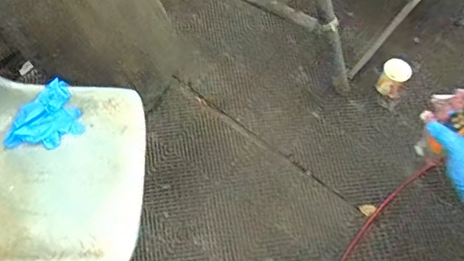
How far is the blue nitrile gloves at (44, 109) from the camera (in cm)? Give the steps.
Endpoints: (4, 146), (77, 106)
Actual size ≈ 20.8 cm
Apparent size = √((77 - 4)² + (146 - 106)²) = 83 px
Focal length ≈ 480 px
Depth = focal length · actual size / apparent size = 480 · 20.8 / 83 = 120.3 cm
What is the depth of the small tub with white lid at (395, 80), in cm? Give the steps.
Endpoints: (404, 60), (380, 95)
Actual size ≈ 15.1 cm
Apparent size = √((404 - 380)² + (95 - 60)²) = 42 px
Depth = focal length · actual size / apparent size = 480 · 15.1 / 42 = 172.6 cm
